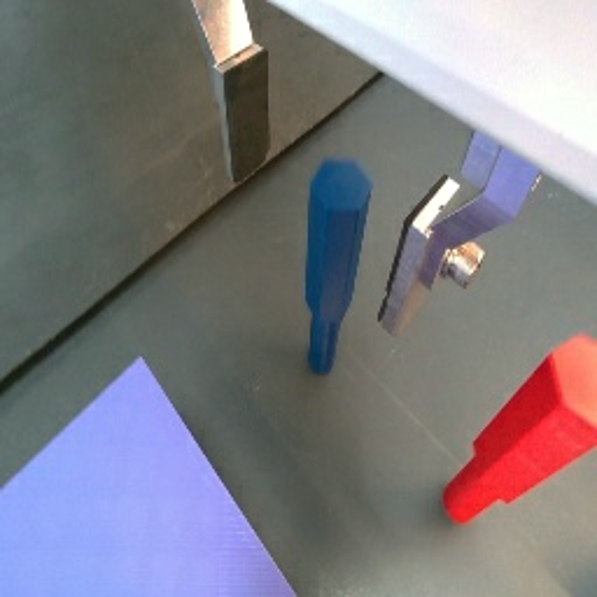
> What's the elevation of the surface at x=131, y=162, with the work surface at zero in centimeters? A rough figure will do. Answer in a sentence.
Measured up from the work surface, the surface at x=131, y=162 is at 4 centimetres.
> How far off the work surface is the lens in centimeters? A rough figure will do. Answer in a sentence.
The camera is 19 centimetres above the work surface.
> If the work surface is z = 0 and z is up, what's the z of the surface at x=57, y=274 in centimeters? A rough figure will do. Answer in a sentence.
Relative to the work surface, the height of the surface at x=57, y=274 is 3 centimetres.
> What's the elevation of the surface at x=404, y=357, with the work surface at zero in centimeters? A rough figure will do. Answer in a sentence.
The surface at x=404, y=357 is 0 centimetres above the work surface.
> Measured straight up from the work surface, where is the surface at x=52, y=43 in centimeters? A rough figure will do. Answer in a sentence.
Relative to the work surface, the height of the surface at x=52, y=43 is 9 centimetres.
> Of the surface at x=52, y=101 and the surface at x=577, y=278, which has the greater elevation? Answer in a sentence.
The one that's higher is the surface at x=52, y=101.
